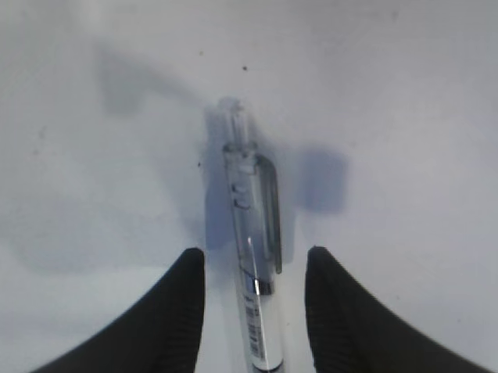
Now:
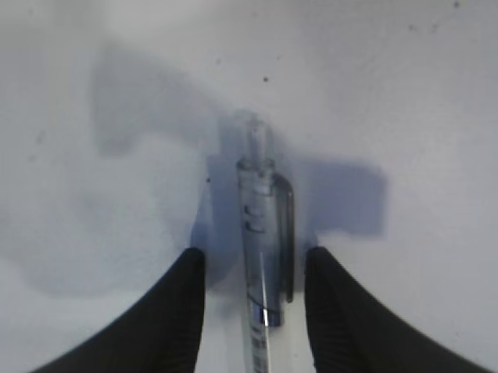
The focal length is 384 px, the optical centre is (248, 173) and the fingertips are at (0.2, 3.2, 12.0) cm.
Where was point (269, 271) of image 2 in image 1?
[258, 244]
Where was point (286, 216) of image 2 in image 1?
[270, 191]
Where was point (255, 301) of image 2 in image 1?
[247, 272]
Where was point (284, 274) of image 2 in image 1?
[272, 247]
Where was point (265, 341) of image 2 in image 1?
[257, 309]
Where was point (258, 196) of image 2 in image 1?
[243, 175]
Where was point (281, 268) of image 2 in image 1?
[268, 240]
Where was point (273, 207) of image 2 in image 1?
[257, 184]
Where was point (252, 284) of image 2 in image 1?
[244, 257]
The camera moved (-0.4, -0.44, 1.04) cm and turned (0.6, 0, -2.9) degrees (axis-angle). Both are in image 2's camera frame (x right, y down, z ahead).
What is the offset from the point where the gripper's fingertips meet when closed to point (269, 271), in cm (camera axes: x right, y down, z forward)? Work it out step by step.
Same point in image 1: (258, 244)
Lens distortion: small
Corrected for the turn = (258, 244) rotated by (-0.6, 0, 2.9) degrees = (254, 249)
Disparity in y = 249 − 271 = -22 px
Pixels from centre = 249 − 173 = 76 px
Depth = (focal length × move down − pixels from centre × move ahead) / disparity = (384 × (-0.44) − 76 × 1.04) / (-22) = (-168.96 − 79.04) / (-22) = -248 / (-22) = 11.3 cm
Right of the camera = (x − centre x) × depth / focal length = (269 − 248) × 11.3 / 384 = 0.6 cm
Down from the camera = (y − centre y) × depth / focal length = (271 − 173) × 11.3 / 384 = 2.9 cm
From the fingertips = (right, down, depth) − fingertips = (0.6, 2.9, 11.3) − (0.2, 3.2, 12.0) = (0.4, -0.3, -0.7) cm
Is that point where the fingertips would close? yes
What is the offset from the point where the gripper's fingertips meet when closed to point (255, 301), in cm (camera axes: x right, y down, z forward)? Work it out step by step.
Same point in image 1: (247, 272)
Lens distortion: small
Corrected for the turn = (247, 272) rotated by (-0.6, 0, 2.9) degrees = (242, 276)
Disparity in y = 276 − 301 = -25 px
Pixels from centre = 276 − 173 = 103 px
Depth = (focal length × move down − pixels from centre × move ahead) / disparity = (384 × (-0.44) − 103 × 1.04) / (-25) = (-168.96 − 107.12) / (-25) = -276.08 / (-25) = 11.0 cm
Right of the camera = (x − centre x) × depth / focal length = (255 − 248) × 11.0 / 384 = 0.2 cm
Down from the camera = (y − centre y) × depth / focal length = (301 − 173) × 11.0 / 384 = 3.7 cm
From the fingertips = (right, down, depth) − fingertips = (0.2, 3.7, 11.0) − (0.2, 3.2, 12.0) = (0.0, 0.5, -1.0) cm
Is that point where the fingertips would close? yes
